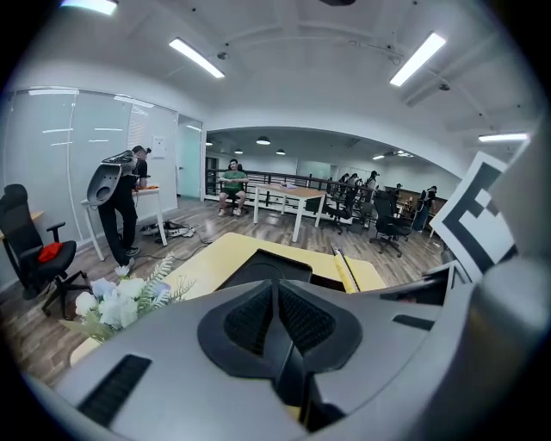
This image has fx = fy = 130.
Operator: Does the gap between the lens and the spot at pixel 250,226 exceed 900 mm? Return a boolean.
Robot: True
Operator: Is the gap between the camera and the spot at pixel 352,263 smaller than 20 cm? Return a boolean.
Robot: False
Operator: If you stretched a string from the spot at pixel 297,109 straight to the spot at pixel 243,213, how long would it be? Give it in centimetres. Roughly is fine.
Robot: Approx. 264 cm.
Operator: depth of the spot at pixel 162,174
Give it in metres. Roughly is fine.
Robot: Approx. 2.16 m.
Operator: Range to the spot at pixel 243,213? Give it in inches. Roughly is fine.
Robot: Approx. 112 in.
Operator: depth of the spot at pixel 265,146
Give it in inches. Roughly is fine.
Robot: Approx. 184 in.
